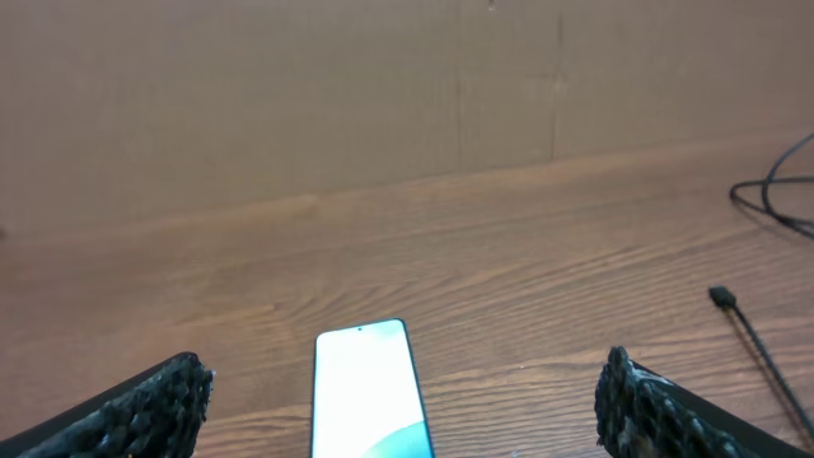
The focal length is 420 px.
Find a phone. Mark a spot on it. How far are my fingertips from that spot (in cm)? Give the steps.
Where the fingertips would meet: pixel (404, 376), depth: about 9.5 cm
Phone: pixel (369, 406), depth: about 27.7 cm
Ahead = object depth - fingertip depth = 27.7 - 9.5 = 18.2 cm
Right of the fingertips: about -2.5 cm
Down from the fingertips: about 8.5 cm
Straight-line distance = sqrt(ahead^2 + right^2 + down^2) = sqrt(18.2^2 + (-2.5)^2 + 8.5^2) = 20.2 cm
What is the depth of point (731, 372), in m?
0.28
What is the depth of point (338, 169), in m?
0.61
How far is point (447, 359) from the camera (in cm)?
31.8
